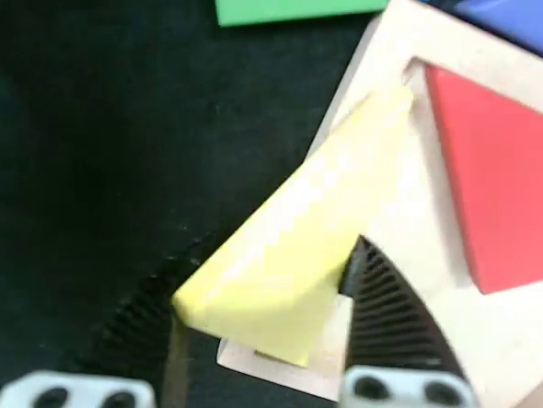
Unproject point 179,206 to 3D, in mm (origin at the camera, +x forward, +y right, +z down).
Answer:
(118, -26, 1)

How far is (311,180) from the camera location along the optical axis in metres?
0.096

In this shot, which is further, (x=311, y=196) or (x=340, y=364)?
(x=340, y=364)

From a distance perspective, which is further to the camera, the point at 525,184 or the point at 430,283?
the point at 430,283

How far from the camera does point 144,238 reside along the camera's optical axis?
12.3 cm

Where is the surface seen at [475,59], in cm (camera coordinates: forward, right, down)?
(9.4, 4.5, -3.2)

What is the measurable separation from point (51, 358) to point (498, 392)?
0.163 metres

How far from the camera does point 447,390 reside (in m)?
0.077

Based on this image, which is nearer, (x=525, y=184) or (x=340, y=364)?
(x=525, y=184)

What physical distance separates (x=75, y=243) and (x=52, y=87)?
46mm

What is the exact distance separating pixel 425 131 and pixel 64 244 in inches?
4.19

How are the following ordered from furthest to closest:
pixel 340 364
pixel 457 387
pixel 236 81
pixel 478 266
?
pixel 340 364
pixel 478 266
pixel 236 81
pixel 457 387

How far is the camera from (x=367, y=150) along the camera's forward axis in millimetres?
98

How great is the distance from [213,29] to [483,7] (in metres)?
0.058

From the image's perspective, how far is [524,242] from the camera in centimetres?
11.8

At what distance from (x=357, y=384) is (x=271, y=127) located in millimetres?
62

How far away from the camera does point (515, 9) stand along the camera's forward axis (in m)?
0.088

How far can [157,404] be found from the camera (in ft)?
0.247

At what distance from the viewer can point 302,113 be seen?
0.345ft

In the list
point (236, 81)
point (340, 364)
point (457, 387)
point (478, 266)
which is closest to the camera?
point (457, 387)

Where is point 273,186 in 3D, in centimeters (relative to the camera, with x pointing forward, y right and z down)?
(11.5, 0.1, -0.5)

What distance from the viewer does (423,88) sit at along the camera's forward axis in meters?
0.102

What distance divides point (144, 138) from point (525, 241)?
0.350ft
